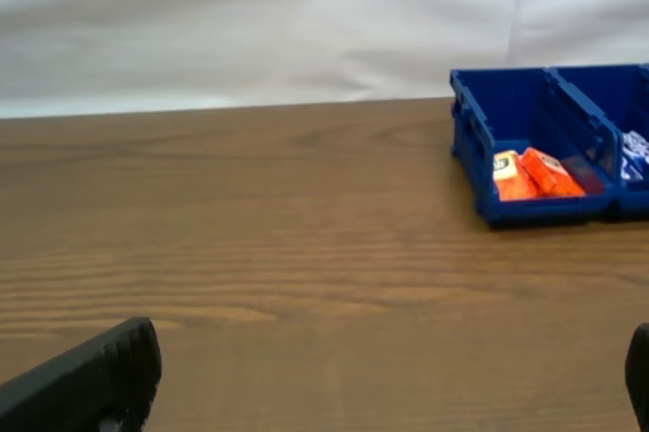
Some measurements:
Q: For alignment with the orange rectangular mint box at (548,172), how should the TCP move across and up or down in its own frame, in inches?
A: 4.5 inches to the right; 3.9 inches down
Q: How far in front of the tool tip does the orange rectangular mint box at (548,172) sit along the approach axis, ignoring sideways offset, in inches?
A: 11.3 inches
